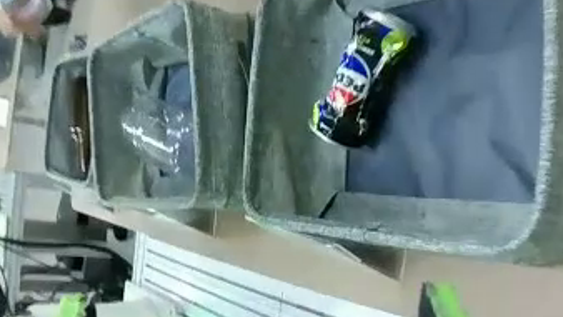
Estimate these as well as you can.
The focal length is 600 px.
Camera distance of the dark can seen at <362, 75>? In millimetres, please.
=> 469 mm
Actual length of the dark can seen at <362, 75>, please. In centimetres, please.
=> 11.3 cm
